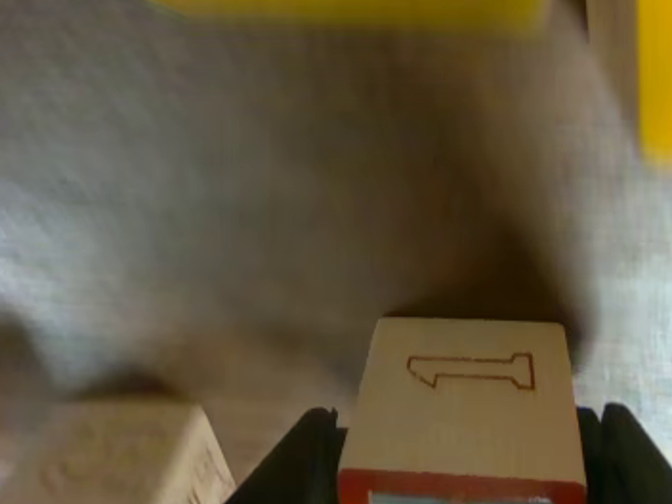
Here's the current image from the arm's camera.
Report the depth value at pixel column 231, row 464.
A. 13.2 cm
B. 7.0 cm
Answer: A
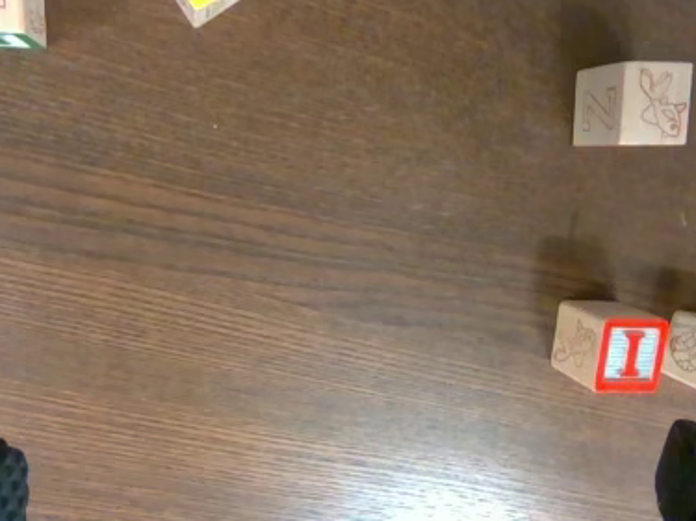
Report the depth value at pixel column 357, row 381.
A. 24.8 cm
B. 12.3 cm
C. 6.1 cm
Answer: A
